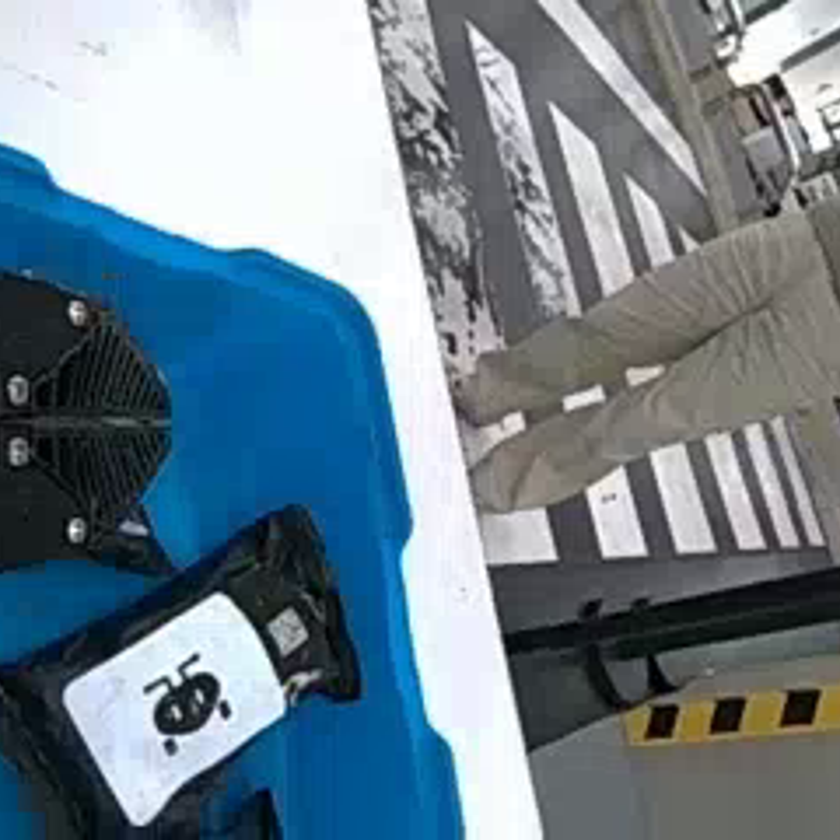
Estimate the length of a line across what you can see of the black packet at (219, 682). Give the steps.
Physical span ≈ 12.1 cm
Endpoints: (33, 784), (340, 617)
Span in the image = sqrt((340 - 33)^2 + (784 - 617)^2) = 349 px
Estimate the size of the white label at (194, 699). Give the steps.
Physical span ≈ 6.4 cm
Endpoints: (97, 759), (264, 658)
Span in the image = sqrt((264 - 97)^2 + (759 - 658)^2) = 195 px
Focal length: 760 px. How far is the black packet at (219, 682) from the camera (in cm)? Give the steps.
Distance from the camera = focal length * physical span / span in the image = 760 * 12.1 / 349 = 26.3 cm
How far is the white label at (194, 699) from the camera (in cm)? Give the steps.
Distance from the camera = focal length * physical span / span in the image = 760 * 6.4 / 195 = 24.9 cm
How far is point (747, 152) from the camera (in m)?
6.454
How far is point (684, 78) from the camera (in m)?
6.227
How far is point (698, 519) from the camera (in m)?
3.485
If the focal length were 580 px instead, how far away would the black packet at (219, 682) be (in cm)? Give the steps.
Distance from the camera = focal length * physical span / span in the image = 580 * 12.1 / 349 = 20.1 cm
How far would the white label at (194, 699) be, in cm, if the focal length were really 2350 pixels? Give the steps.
Distance from the camera = focal length * physical span / span in the image = 2350 * 6.4 / 195 = 77.1 cm
